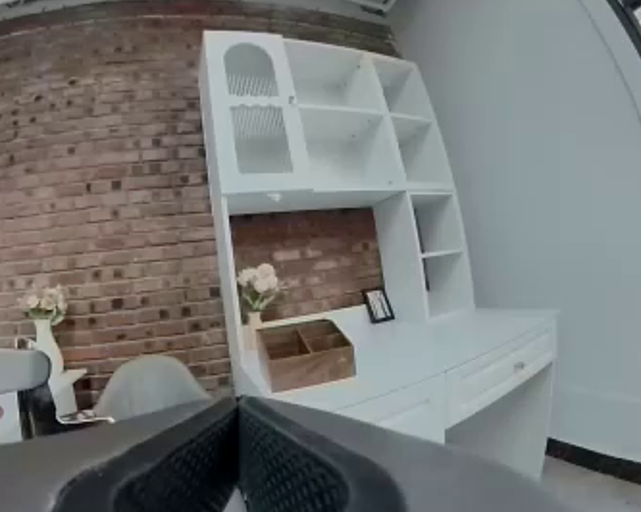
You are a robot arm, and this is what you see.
Looking at point (x=14, y=22) and point (x=174, y=470), what sits nearer the lens is point (x=174, y=470).
Measured from the camera, point (x=174, y=93) is 107 cm away.
The estimated distance from point (x=14, y=22) to point (x=447, y=170) is 230 cm.
Point (x=382, y=330) and point (x=341, y=289) differ in depth, and the closer of them is point (x=382, y=330).
Looking through the camera, point (x=447, y=170) is about 127 cm away.
Point (x=141, y=176) sits 97 cm from the camera.
